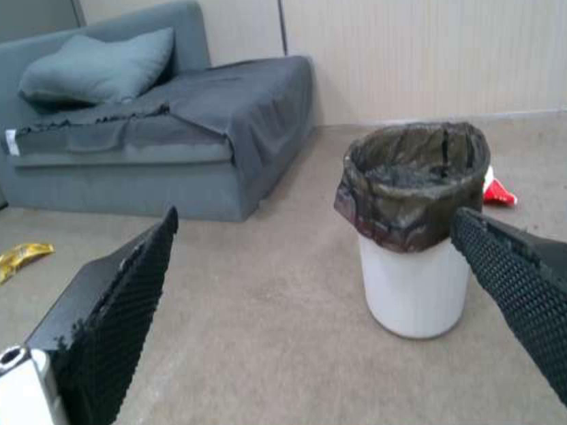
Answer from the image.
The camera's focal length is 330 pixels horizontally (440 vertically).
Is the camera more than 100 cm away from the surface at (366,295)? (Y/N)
N
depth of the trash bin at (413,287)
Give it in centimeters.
Roughly 58.8 cm
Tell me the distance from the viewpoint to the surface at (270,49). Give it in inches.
Roughly 65.3 in
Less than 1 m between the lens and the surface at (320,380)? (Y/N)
Y
